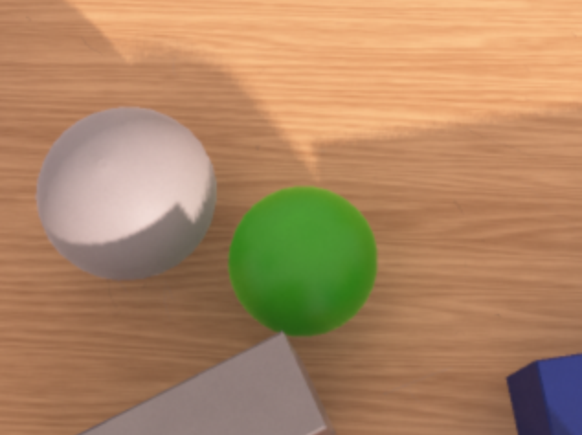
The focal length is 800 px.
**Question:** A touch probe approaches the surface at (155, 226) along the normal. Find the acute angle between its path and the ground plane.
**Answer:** 39°

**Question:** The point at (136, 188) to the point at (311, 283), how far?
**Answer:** 7 cm

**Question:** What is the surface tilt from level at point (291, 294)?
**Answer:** 39°

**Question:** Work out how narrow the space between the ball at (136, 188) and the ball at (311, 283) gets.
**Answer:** 1 cm

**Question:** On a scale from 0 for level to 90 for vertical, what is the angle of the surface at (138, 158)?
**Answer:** 22°

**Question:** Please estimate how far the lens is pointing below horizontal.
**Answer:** 73°

